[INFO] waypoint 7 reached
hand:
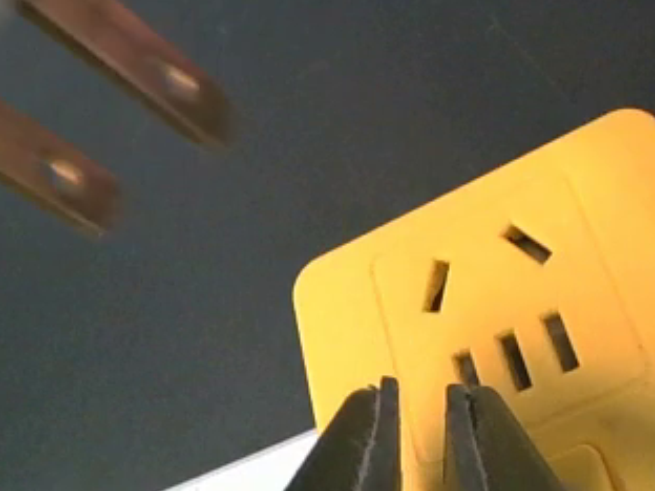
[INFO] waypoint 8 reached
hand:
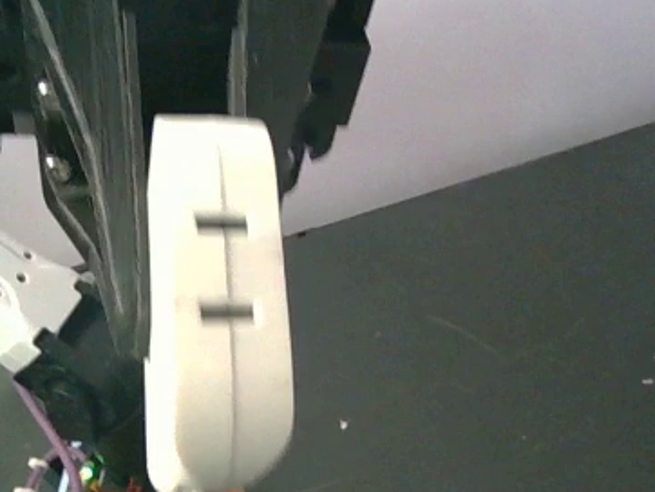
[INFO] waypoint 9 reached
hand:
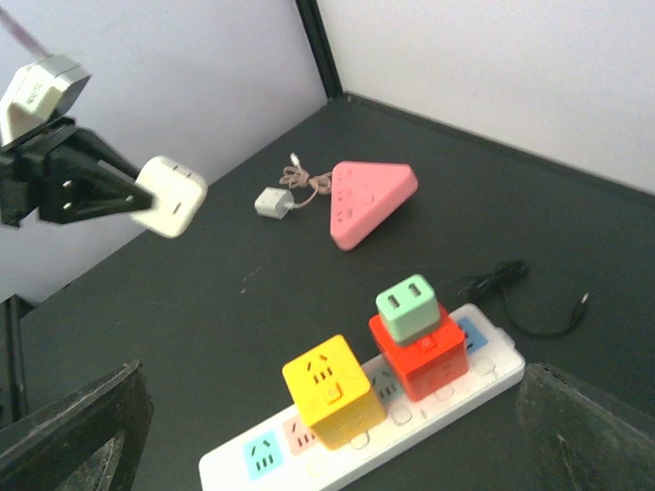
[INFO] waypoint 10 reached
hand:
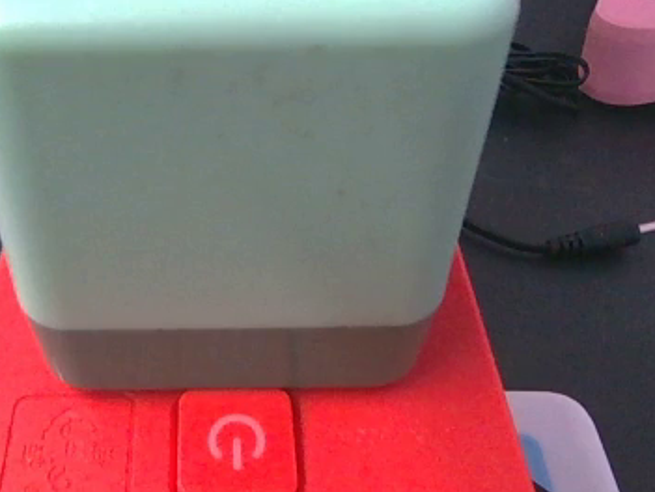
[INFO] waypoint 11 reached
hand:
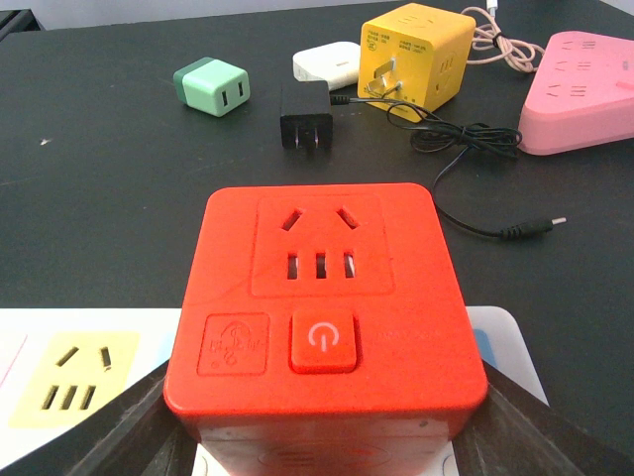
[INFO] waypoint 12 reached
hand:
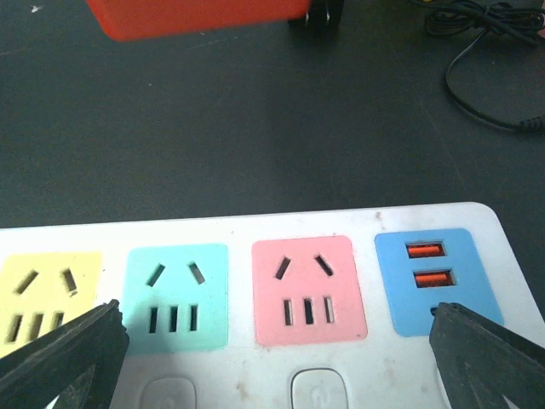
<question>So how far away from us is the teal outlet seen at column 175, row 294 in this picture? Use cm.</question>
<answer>10.6</answer>
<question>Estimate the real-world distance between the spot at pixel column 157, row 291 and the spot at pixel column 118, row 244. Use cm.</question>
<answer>2.3</answer>
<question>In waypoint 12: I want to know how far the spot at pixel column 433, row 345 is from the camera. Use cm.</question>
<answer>9.1</answer>
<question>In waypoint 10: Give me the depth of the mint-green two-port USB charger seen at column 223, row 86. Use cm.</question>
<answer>5.1</answer>
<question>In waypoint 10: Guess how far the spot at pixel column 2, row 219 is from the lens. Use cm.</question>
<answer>5.9</answer>
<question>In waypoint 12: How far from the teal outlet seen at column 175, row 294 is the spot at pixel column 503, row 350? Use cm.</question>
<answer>8.6</answer>
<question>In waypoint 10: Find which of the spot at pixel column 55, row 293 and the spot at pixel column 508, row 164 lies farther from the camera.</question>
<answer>spot at pixel column 508, row 164</answer>
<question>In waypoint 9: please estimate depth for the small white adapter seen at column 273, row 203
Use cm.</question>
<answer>60.2</answer>
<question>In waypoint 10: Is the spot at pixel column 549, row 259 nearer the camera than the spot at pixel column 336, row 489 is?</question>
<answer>No.</answer>
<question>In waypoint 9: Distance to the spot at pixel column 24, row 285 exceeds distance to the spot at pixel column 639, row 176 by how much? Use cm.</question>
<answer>23.4</answer>
